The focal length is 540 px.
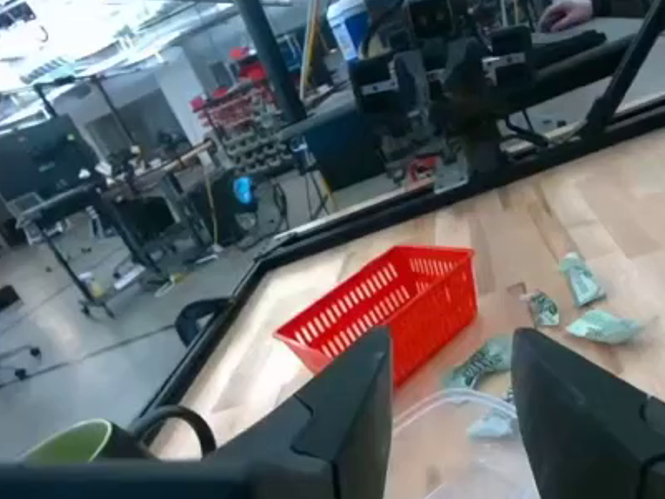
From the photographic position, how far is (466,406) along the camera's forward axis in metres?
0.293

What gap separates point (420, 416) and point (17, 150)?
3723 millimetres

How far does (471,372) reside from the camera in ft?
1.007

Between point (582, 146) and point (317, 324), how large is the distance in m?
0.341

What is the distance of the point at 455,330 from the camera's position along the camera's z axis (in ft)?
1.162

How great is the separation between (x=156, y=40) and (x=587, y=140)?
3.705 meters

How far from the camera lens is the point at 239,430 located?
376 mm

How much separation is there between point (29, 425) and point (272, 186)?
169.6cm

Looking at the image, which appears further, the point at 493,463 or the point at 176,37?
the point at 176,37

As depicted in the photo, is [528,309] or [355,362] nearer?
[355,362]

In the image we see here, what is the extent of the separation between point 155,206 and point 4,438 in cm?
156.7

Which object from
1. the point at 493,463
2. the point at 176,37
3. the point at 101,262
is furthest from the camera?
the point at 101,262

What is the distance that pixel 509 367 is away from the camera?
0.295 meters

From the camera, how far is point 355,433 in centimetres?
6.7

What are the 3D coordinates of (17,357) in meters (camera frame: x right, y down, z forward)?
(-1.777, 0.617, 3.297)

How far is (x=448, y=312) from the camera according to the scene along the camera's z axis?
349 mm

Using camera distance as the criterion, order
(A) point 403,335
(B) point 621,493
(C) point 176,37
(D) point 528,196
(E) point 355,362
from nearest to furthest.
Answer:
(B) point 621,493 < (E) point 355,362 < (A) point 403,335 < (D) point 528,196 < (C) point 176,37

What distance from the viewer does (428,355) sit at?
346 millimetres

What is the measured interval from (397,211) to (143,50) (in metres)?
3.638

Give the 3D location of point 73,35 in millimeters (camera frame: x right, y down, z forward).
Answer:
(-1652, -1383, 3720)

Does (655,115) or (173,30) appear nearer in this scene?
(655,115)

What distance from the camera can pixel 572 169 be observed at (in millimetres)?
471

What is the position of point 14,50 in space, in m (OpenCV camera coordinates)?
(-2.037, -1.288, 3.771)
